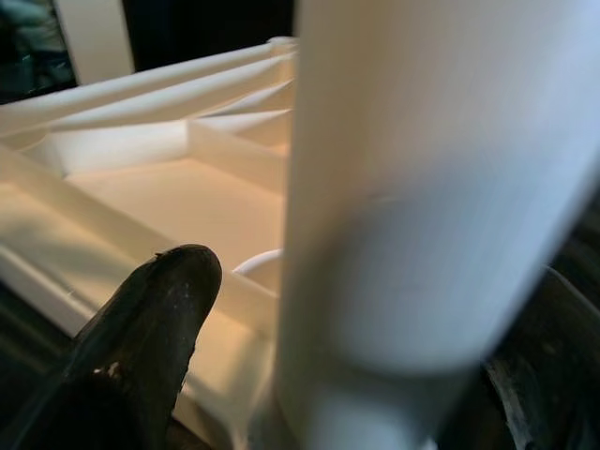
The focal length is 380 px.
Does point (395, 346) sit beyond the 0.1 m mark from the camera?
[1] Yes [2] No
[2] No
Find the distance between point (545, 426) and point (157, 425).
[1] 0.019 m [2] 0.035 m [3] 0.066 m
[3] 0.066 m
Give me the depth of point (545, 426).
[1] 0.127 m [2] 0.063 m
[2] 0.063 m
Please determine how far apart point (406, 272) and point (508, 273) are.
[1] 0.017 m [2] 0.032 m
[1] 0.017 m
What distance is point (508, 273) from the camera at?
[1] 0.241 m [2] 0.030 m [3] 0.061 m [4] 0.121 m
[3] 0.061 m
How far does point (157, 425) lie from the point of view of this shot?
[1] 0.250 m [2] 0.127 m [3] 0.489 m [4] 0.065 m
[4] 0.065 m
